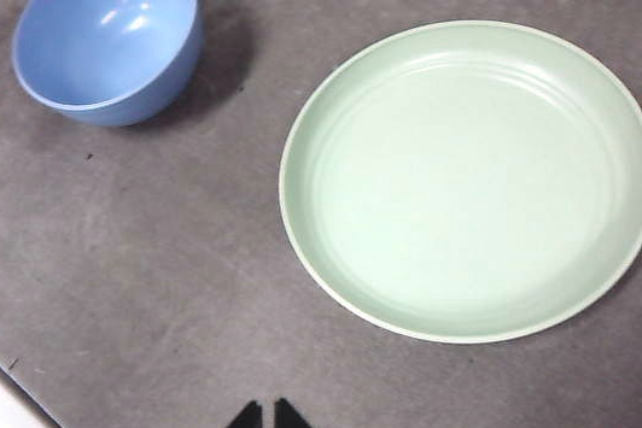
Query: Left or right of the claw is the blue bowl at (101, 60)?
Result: Left.
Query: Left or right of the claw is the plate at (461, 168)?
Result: Right.
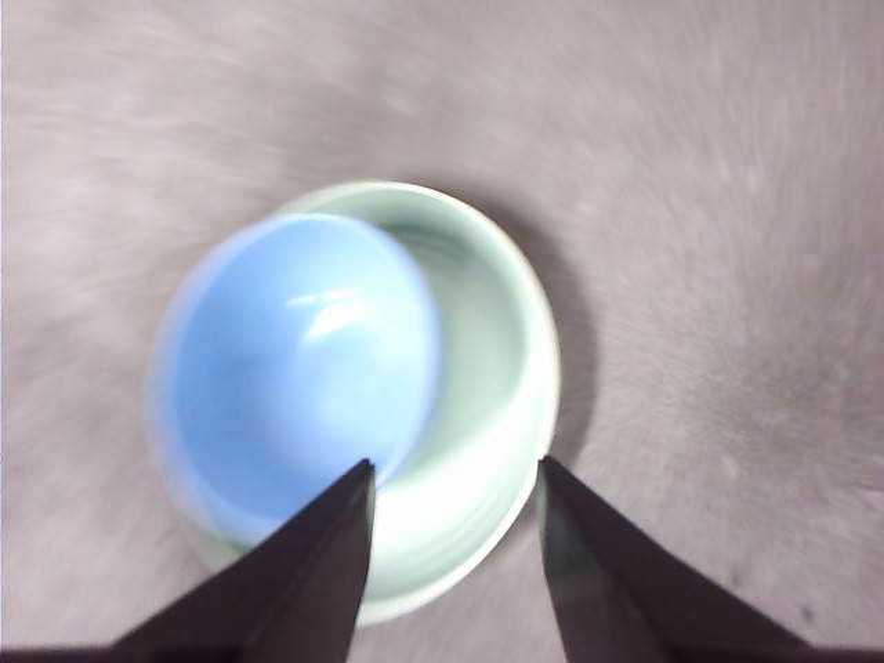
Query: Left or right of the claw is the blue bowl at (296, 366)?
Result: Left.
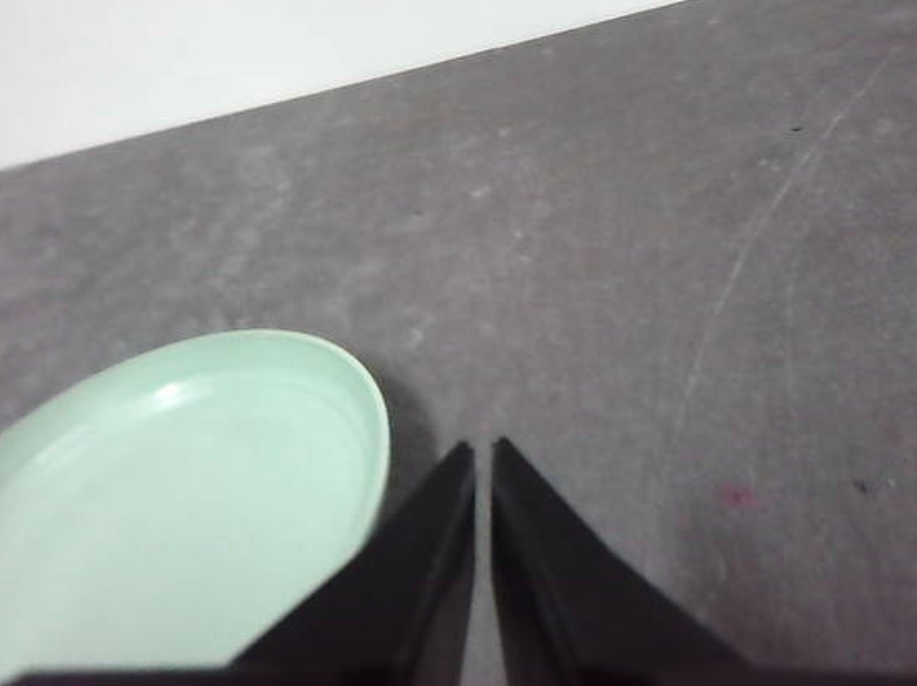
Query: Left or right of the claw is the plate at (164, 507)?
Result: Left.
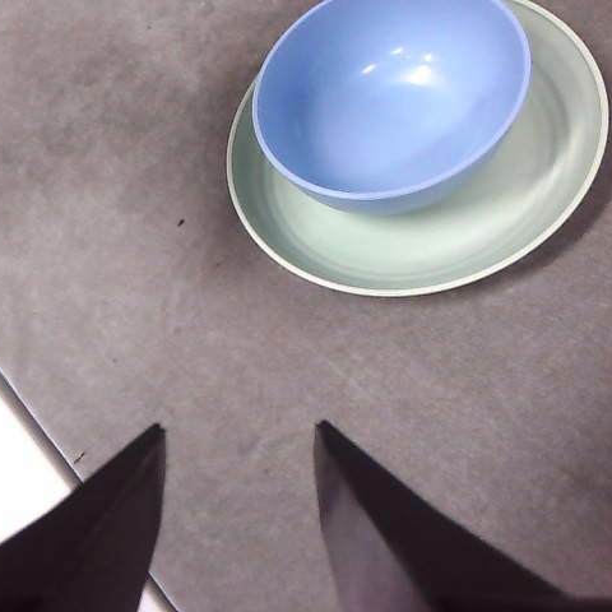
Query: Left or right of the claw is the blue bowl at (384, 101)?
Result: Right.
